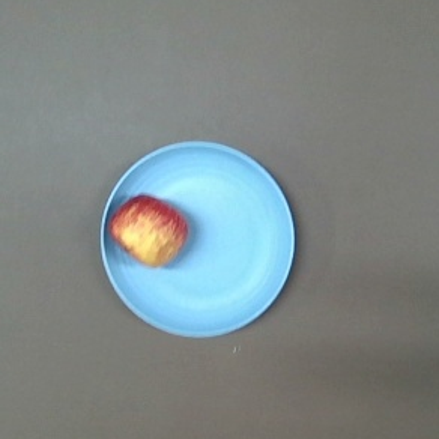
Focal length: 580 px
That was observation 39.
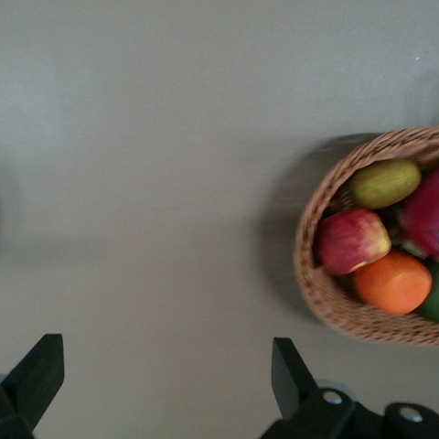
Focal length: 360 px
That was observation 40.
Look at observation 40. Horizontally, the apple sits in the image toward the right.
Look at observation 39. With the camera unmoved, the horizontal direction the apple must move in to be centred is right.
